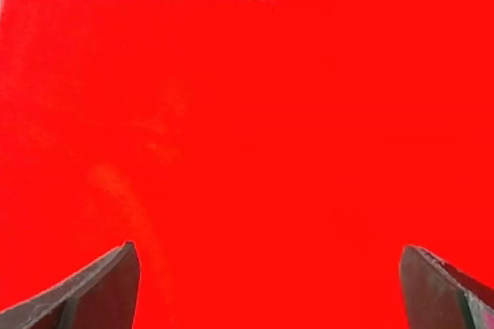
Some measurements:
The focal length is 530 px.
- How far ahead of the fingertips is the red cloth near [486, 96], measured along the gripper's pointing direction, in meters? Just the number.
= 0.124
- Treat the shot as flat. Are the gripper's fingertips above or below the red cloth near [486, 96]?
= Below
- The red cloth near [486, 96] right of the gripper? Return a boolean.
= True
